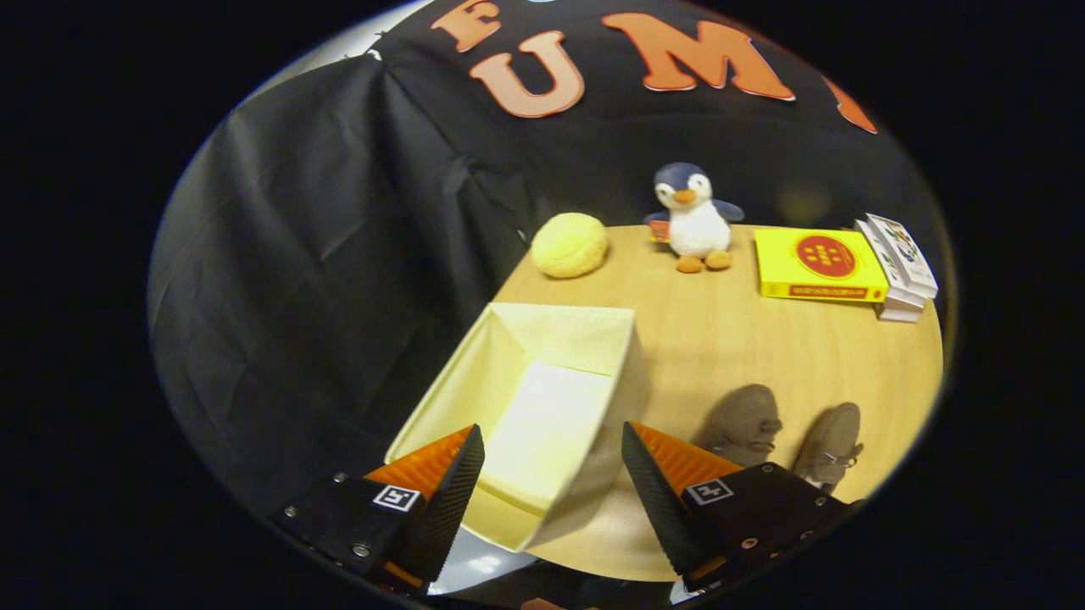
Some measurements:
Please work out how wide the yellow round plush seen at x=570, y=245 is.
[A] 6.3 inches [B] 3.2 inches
[A]
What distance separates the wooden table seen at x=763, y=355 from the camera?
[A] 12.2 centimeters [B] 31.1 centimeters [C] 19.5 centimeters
[B]
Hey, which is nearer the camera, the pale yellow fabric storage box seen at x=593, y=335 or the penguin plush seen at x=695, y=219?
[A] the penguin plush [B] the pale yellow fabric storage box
[B]
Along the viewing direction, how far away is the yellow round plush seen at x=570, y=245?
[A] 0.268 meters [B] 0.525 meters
[B]
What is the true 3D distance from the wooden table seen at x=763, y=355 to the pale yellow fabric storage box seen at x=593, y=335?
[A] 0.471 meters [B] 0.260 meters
[B]
